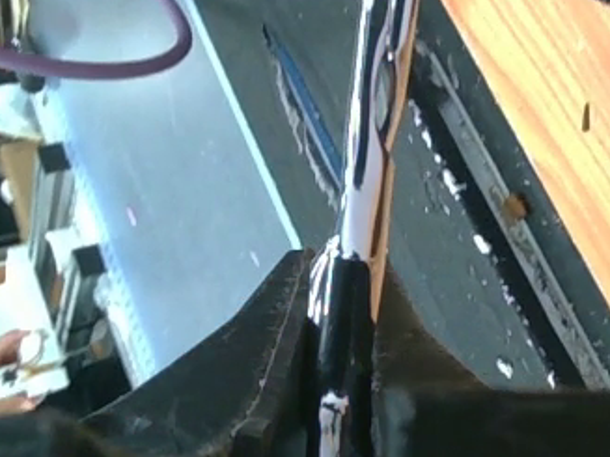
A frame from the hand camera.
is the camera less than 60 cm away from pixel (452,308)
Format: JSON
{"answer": true}
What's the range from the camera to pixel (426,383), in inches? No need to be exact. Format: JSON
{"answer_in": 3}
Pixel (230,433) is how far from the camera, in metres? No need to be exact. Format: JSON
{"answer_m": 0.07}
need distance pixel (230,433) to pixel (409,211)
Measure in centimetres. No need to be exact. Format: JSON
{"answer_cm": 23}
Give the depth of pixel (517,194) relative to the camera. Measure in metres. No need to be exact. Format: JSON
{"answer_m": 0.26}
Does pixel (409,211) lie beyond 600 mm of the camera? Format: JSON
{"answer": false}
